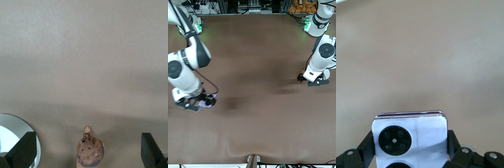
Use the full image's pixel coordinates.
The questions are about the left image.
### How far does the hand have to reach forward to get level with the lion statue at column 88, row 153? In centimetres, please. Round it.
3 centimeters.

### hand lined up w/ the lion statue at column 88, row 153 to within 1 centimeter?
No.

